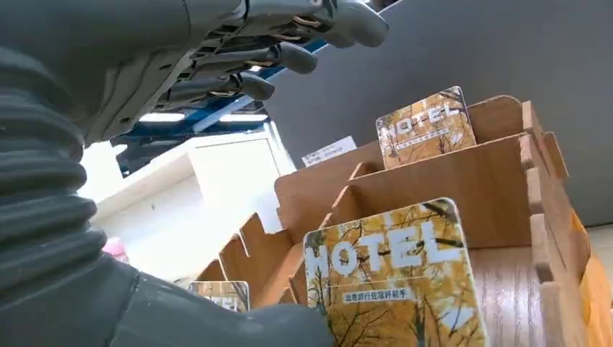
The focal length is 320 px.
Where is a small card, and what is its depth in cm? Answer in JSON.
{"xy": [424, 130], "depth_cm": 16.2}
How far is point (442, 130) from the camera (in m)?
0.15
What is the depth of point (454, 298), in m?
0.07
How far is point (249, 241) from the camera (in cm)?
22.3
